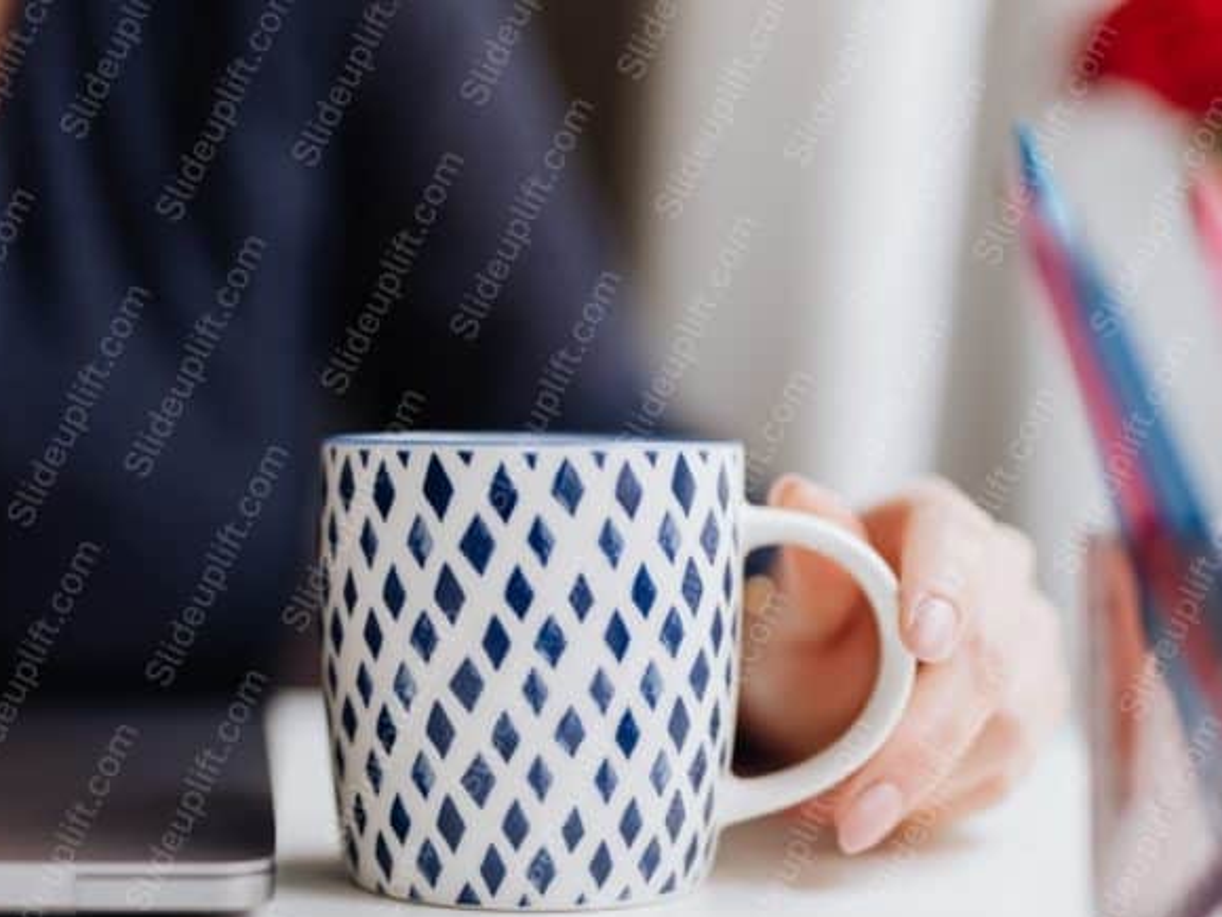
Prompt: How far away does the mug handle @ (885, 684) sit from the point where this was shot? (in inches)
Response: About 24.0 inches

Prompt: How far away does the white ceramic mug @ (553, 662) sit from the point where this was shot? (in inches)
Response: About 22.8 inches

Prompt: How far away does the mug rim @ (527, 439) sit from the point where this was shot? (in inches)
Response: About 24.4 inches

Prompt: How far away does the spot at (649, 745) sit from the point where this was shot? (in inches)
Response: About 23.0 inches

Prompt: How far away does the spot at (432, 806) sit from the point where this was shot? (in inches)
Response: About 23.1 inches

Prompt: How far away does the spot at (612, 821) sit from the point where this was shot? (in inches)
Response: About 23.1 inches

